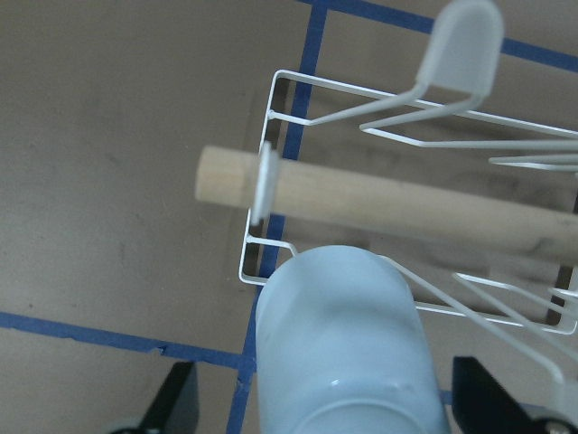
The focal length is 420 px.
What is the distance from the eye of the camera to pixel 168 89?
26.0 centimetres

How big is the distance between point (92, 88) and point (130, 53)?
1.24 inches

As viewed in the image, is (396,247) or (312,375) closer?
(312,375)

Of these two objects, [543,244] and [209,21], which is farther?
[209,21]

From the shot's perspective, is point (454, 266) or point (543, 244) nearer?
point (543, 244)

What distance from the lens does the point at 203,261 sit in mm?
271

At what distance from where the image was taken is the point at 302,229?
272 millimetres

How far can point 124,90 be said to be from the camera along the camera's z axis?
258mm

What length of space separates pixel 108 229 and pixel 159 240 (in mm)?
32

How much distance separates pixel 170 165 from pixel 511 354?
264 mm

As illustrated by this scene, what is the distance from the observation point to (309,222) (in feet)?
0.893

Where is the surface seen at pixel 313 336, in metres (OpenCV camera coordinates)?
(0.007, 0.038, 0.135)

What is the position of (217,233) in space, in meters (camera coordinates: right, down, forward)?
(-0.047, 0.011, 0.270)

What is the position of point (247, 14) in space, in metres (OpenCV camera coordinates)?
(-0.027, -0.125, 0.259)

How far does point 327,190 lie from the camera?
9.8 centimetres

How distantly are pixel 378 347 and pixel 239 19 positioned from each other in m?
0.217

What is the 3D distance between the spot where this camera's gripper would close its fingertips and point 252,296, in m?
0.121

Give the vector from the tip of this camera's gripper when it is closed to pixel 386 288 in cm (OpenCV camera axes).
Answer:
(2.4, -3.0, -0.1)

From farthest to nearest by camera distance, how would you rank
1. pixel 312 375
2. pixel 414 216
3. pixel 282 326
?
pixel 282 326 → pixel 312 375 → pixel 414 216

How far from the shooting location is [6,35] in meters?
0.251

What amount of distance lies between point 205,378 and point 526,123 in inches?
10.53

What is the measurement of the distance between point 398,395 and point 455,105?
208 millimetres

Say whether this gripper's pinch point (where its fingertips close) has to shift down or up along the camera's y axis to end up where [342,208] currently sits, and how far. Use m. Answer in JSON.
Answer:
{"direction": "up", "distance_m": 0.060}

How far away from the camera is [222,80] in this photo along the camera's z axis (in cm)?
26.2

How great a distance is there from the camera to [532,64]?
0.274 m

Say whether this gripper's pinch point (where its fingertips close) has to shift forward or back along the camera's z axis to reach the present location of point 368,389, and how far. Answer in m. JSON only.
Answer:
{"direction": "back", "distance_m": 0.044}

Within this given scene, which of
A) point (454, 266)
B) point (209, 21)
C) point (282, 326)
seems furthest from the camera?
point (454, 266)
